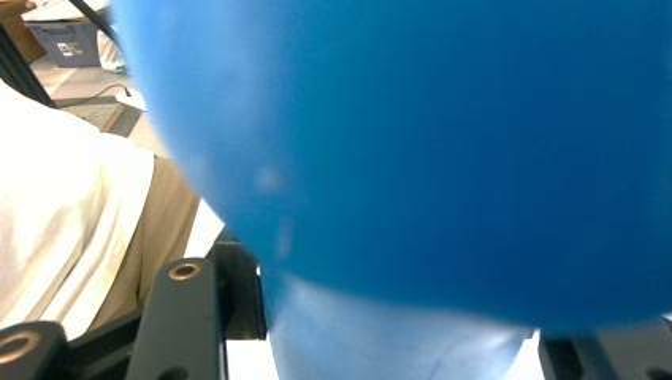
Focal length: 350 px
straight-line distance the surface at (103,26) to the surface at (53,195): 169.9 centimeters
the surface at (122,290) distance from lens: 27.9 centimeters
farther object (the surface at (179,187) | the surface at (103,26)): the surface at (103,26)
